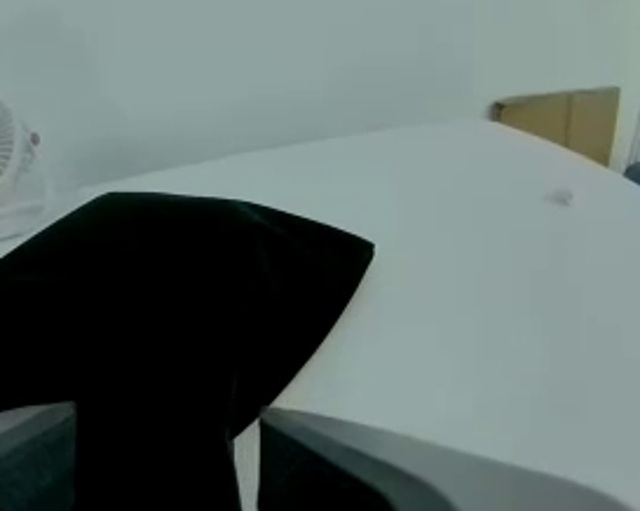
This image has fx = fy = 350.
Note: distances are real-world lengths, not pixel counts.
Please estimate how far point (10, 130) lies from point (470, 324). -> 0.457 m
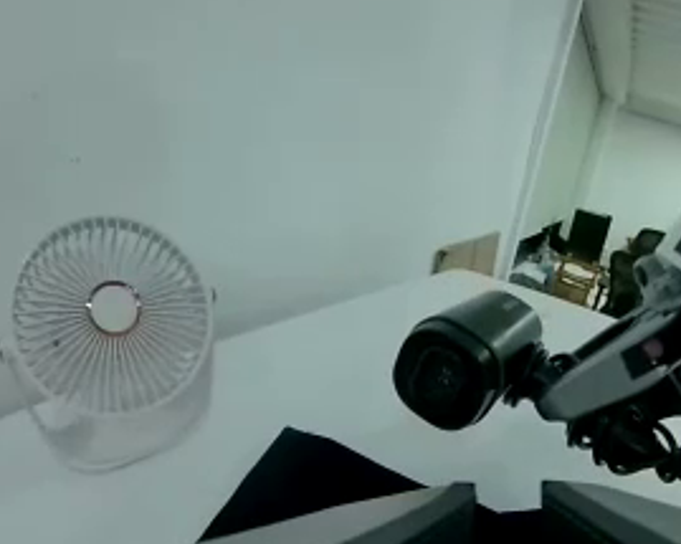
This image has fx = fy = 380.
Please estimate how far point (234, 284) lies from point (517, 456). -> 0.452 m
